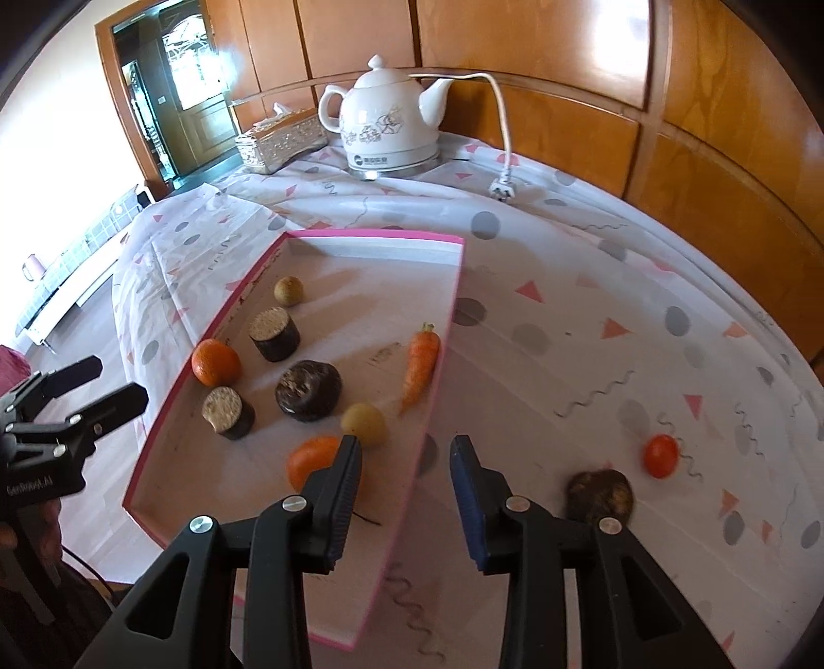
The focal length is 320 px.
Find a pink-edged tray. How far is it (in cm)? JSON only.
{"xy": [373, 286], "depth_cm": 26.9}
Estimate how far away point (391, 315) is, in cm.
24.8
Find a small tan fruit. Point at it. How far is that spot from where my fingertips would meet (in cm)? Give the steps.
Where the fingertips would meet: pixel (407, 446), depth ≈ 12.9 cm
Small tan fruit: pixel (364, 421), depth ≈ 17.6 cm
Ahead = object depth − fingertip depth = 17.6 − 12.9 = 4.7 cm
Right of the fingertips ≈ -2.4 cm
Down from the fingertips ≈ -0.1 cm
Total distance = √(ahead² + right² + down²) = √(4.7² + (-2.4)² + (-0.1)²) = 5.3 cm
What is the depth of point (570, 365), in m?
0.22
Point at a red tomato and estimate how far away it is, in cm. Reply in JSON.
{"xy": [662, 449], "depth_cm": 15.5}
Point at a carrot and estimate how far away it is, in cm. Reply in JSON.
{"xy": [425, 345], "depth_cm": 20.6}
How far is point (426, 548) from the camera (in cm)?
15.5
